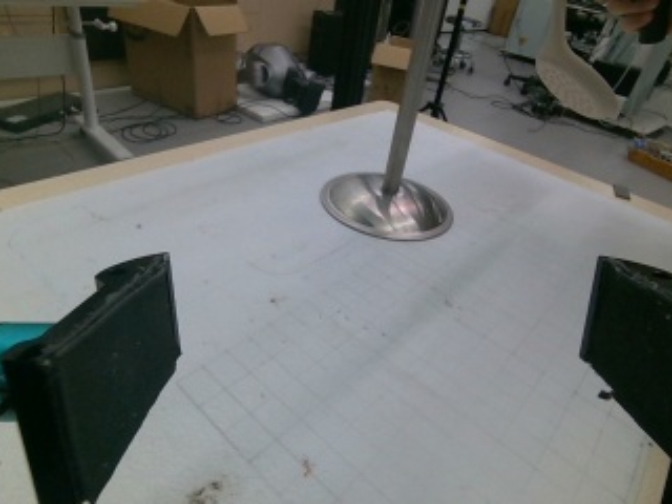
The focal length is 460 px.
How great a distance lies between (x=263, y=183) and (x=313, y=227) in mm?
99

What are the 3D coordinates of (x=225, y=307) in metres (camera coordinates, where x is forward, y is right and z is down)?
(0.345, -0.083, 0.042)

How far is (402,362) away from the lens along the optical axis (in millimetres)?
326

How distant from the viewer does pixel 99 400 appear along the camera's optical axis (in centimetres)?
6.3

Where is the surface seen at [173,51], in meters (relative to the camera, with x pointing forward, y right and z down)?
(2.123, -0.763, -0.940)

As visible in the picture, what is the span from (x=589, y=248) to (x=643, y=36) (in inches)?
8.93

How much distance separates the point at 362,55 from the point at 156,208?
1732mm

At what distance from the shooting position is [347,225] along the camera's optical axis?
1.520 ft

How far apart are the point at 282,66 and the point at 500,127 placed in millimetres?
1441

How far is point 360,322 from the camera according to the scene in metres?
0.353

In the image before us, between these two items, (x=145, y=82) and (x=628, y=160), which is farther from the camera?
(x=628, y=160)

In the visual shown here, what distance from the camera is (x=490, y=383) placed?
32.1 centimetres

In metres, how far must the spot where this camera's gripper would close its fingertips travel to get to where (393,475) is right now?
0.186

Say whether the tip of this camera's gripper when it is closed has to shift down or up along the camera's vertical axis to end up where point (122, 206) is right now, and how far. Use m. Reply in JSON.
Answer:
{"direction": "up", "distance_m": 0.051}

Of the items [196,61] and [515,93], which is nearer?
[196,61]

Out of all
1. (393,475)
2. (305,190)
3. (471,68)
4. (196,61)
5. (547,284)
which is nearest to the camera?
(393,475)

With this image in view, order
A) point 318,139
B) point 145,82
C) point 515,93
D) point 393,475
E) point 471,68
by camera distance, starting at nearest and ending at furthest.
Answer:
point 393,475 → point 318,139 → point 145,82 → point 515,93 → point 471,68

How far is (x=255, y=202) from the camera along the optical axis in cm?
47.7

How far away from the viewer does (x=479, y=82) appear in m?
3.763

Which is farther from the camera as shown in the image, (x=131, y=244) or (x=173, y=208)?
(x=173, y=208)

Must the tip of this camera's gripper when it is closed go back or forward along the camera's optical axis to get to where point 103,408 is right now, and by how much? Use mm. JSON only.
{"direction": "back", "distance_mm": 50}

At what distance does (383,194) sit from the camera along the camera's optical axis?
0.517 metres

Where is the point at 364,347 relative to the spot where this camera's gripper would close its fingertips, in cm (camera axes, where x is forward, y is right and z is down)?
(21.8, 1.1, 6.2)

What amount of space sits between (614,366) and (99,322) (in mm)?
88

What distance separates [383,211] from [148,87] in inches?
88.79

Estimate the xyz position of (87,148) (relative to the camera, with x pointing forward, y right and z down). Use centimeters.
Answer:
(185.3, -101.9, -42.6)

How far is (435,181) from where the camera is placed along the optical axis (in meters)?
0.591
